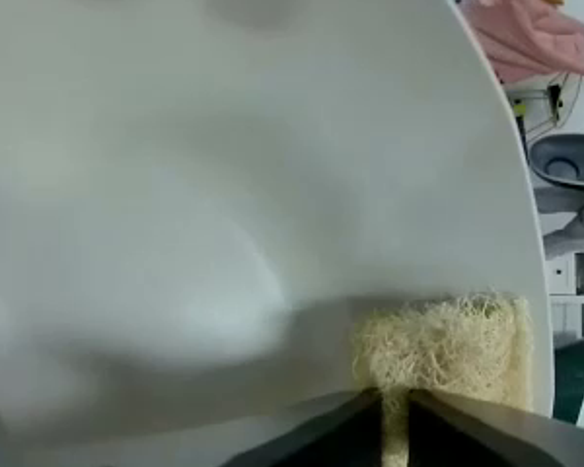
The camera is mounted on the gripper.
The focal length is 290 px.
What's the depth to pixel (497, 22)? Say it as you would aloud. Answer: one hundred ten centimetres
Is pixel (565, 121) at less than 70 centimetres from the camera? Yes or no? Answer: no
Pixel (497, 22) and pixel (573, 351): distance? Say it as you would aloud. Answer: two hundred ten centimetres
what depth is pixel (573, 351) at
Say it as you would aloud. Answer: one hundred twenty-one centimetres
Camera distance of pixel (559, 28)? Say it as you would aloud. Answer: one hundred fifteen centimetres
